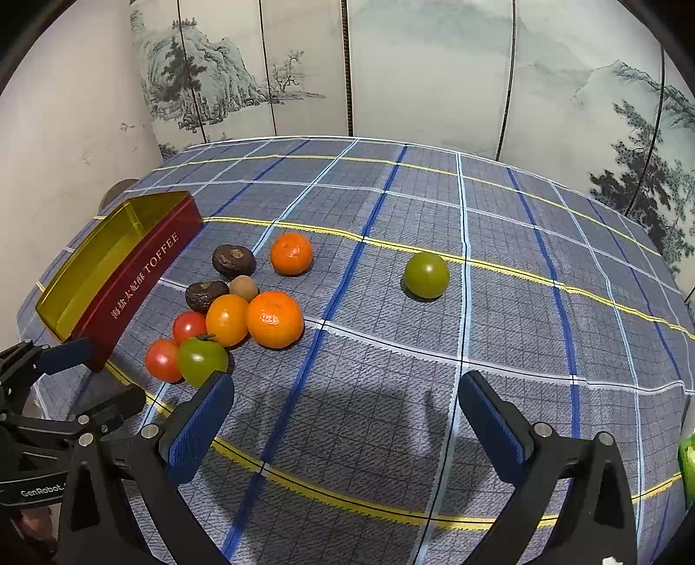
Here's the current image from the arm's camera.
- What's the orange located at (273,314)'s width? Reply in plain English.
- I'd put it at 39 mm.
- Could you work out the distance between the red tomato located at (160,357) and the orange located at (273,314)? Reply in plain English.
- About 92 mm apart.
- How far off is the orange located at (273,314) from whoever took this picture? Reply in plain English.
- Roughly 170 mm from the viewpoint.
